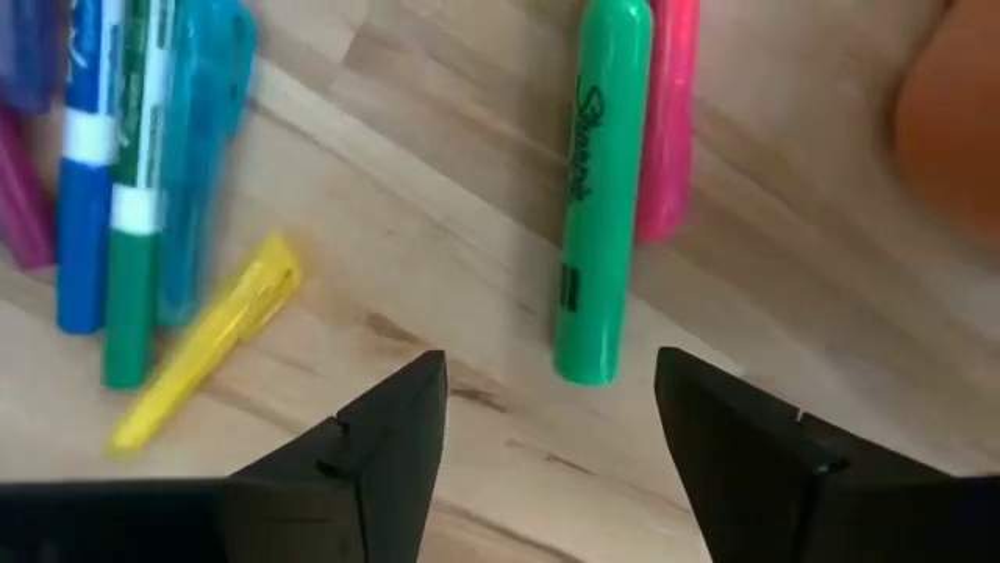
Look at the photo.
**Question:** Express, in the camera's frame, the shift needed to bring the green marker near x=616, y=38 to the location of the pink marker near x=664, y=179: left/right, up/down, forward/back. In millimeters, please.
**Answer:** Right 15 millimeters, then down 28 millimeters, then forward 16 millimeters

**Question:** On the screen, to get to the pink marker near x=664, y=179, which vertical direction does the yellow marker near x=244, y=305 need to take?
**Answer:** Up

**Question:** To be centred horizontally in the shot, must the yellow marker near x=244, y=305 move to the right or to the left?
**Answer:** Right

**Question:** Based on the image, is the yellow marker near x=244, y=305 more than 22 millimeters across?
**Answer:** No

